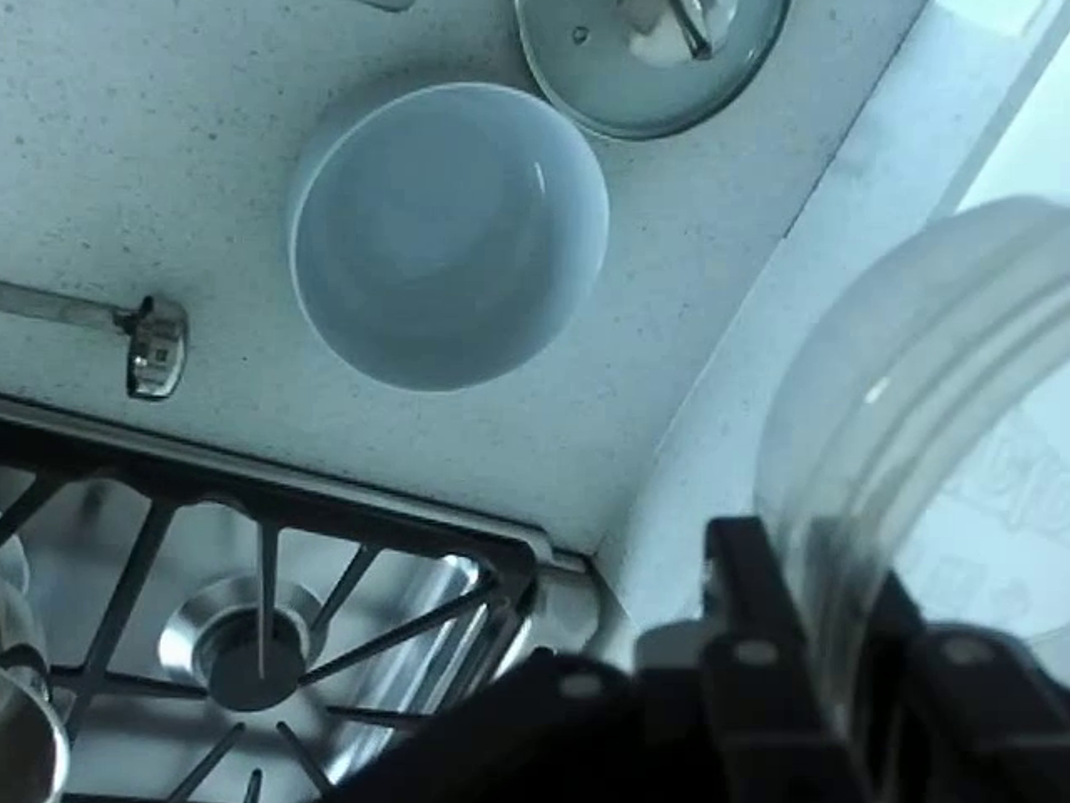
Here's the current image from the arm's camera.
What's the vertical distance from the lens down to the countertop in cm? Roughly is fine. The camera is at 65 cm.
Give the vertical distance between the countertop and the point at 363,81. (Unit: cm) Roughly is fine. It's 0 cm up.
